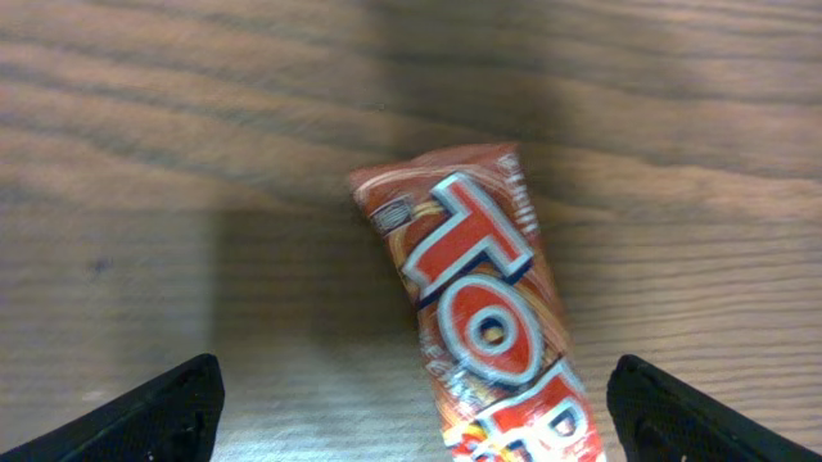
Looking down the gripper's axis, how far ahead of the tips is the orange pack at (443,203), in m? Answer in a sentence.
In the gripper's forward direction, the gap from the tips to the orange pack measures 0.037m.

Which direction, up or down in its own view, must the hand go to point right at the orange pack? Answer in a sentence.
To face the orange pack head-on, the arm should shift in its camera frame up.

Give the horizontal offset in the image from the fingertips to the orange pack. Measure in m. Answer in a sentence.
The arm's lateral step to align the jaws with the orange pack is 0.009m to the right.

